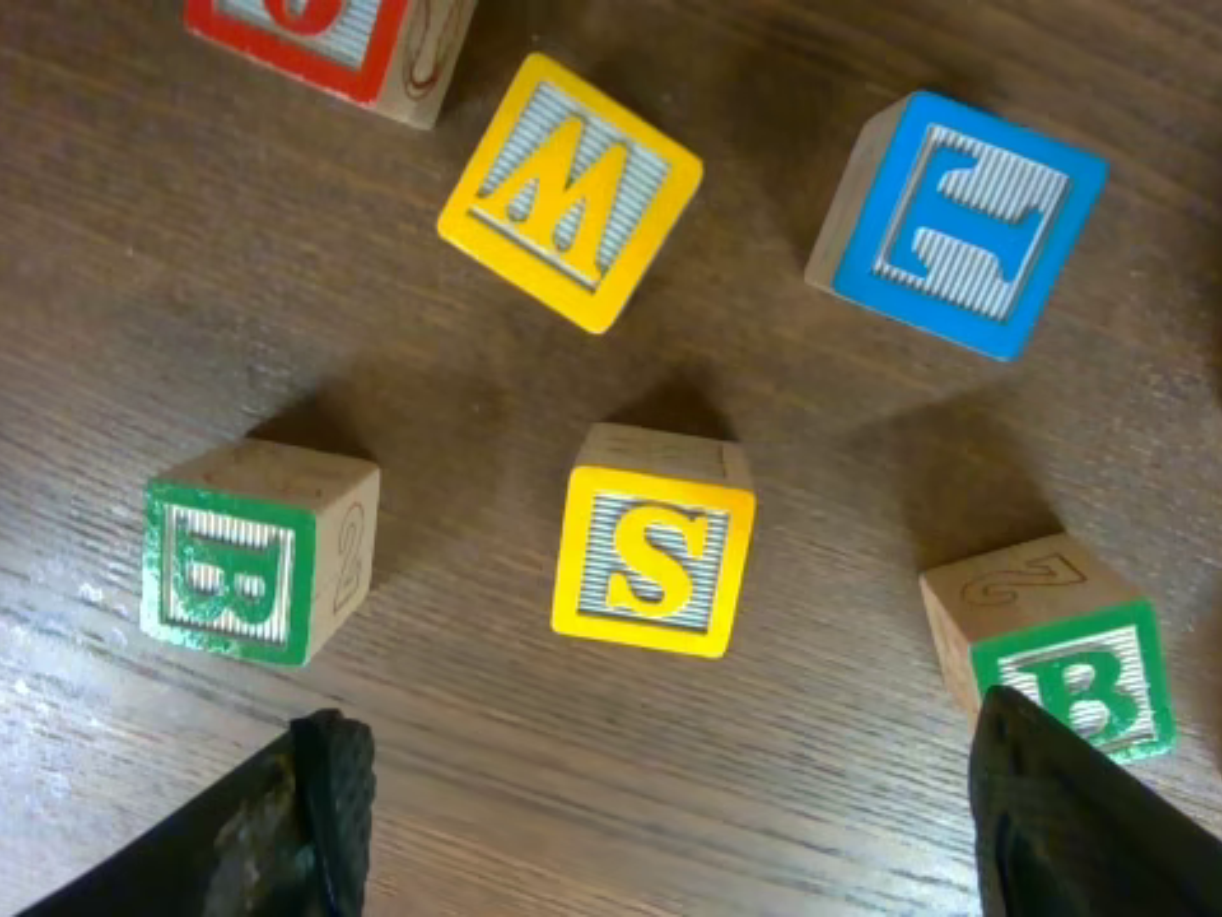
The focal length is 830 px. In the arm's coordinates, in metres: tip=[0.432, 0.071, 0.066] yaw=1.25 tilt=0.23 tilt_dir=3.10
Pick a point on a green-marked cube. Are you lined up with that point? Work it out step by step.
Green-marked cube: pixel (1039, 620)
Where the gripper would land: (655, 603)
Error right in the picture ≈ 0.064 m
Error up in the picture ≈ -0.002 m
Picture right, in the arm's axes = (cos(yaw), sin(yaw)) = (cos(1.25), sin(1.25)) = (0.315, 0.949)
Picture up, in the arm's axes = (-sin(yaw), cos(yaw)) = (-0.949, 0.315)
Move = error right × picture right + error up × picture up = 0.064 × (0.315, 0.949) + (-0.002) × (-0.949, 0.315) = (0.022, 0.060) m
Goal = tip + move = (0.432, 0.071) + (0.022, 0.060) = (0.454, 0.131) m
Length of the move = √(0.022² + 0.060²) = 0.064 m
Lined up (within 0.02 m)? 0.064 ≥ 0.02, so no
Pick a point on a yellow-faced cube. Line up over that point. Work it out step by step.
Yellow-faced cube: pixel (660, 485)
Where the gripper would land: (655, 603)
Error right in the picture ≈ 0.001 m
Error up in the picture ≈ 0.020 m
Picture right, in the arm's axes = (cos(yaw), sin(yaw)) = (cos(1.25), sin(1.25)) = (0.315, 0.949)
Picture up, in the arm's axes = (-sin(yaw), cos(yaw)) = (-0.949, 0.315)
Move = error right × picture right + error up × picture up = 0.001 × (0.315, 0.949) + 0.020 × (-0.949, 0.315) = (-0.019, 0.007) m
Goal = tip + move = (0.432, 0.071) + (-0.019, 0.007) = (0.413, 0.078) m
Length of the move = √((-0.019)² + 0.007²) = 0.02025 m
Lined up to begin with (within 0.02 m)? 0.02025 ≥ 0.02, so no
